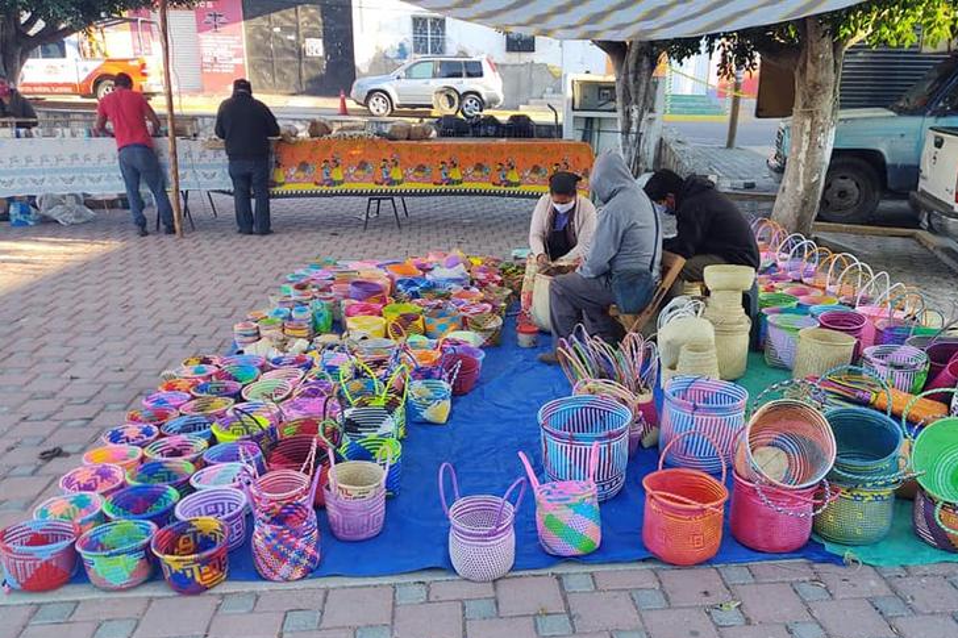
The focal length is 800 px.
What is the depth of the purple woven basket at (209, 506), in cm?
327.5
